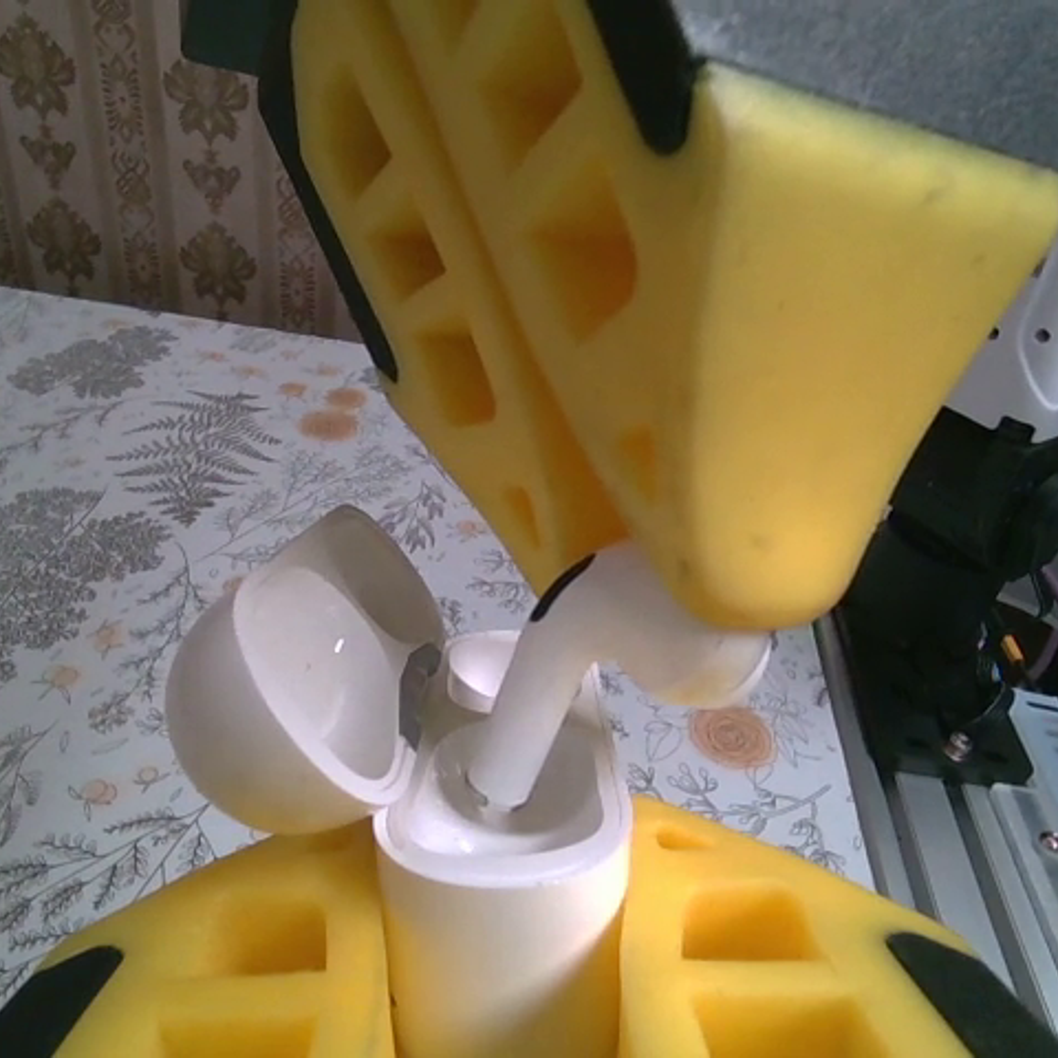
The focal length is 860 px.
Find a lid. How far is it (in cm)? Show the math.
Pixel: (292, 695)
Opposite edges: (236, 589), (395, 792)
Size in pixels = √((395 - 236)² + (792 - 589)²) = 258 px
Real size ≈ 2.1 cm
Distance from the camera = focal length × real size / size in pixels = 860 × 2.1 / 258 = 7.0 cm
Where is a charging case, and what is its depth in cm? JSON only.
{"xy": [501, 904], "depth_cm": 6.1}
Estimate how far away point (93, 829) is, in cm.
32.1
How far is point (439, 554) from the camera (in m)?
0.480
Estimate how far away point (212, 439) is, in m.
0.551
